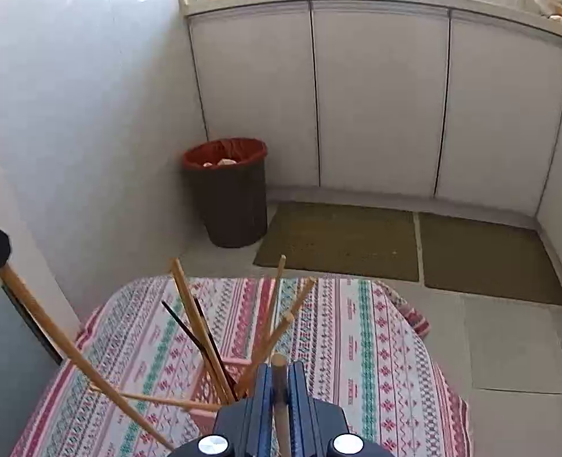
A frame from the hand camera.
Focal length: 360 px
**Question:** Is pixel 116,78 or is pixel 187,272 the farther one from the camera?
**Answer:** pixel 187,272

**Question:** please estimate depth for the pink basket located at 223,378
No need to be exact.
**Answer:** 36 cm

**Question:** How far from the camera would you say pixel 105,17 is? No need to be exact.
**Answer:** 68 cm

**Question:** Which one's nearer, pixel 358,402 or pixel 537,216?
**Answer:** pixel 358,402

